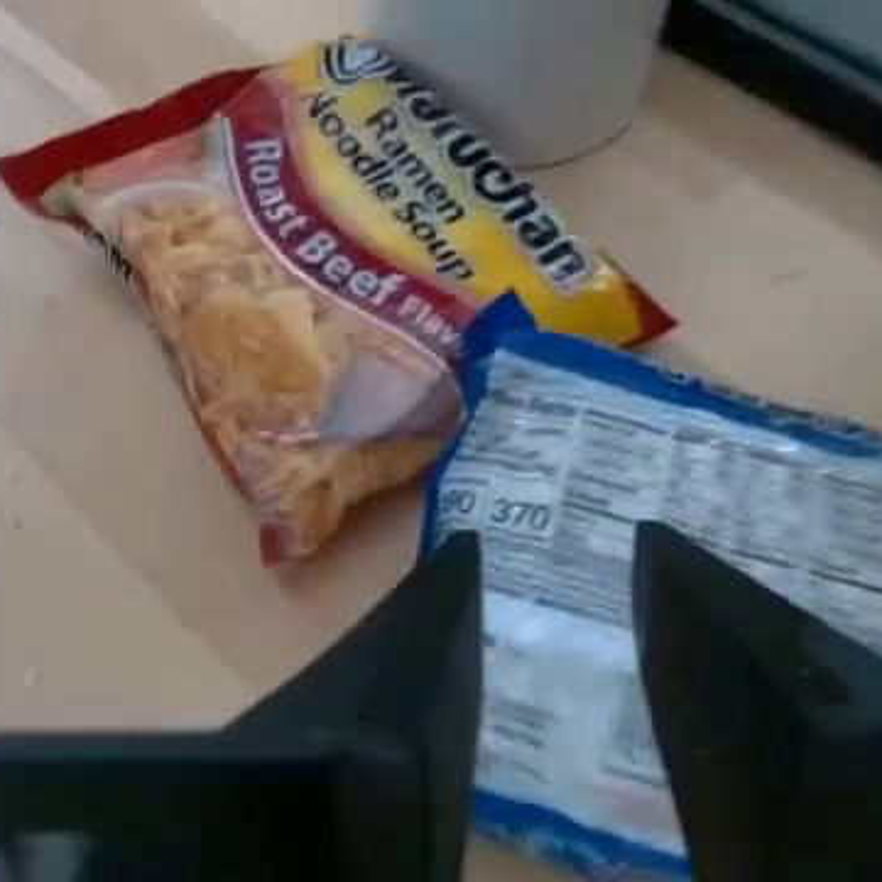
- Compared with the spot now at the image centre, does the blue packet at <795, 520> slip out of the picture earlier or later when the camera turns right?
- Later.
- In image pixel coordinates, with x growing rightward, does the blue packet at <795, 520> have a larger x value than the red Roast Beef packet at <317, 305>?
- Yes.
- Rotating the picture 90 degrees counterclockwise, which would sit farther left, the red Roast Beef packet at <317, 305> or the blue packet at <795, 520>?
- The red Roast Beef packet.
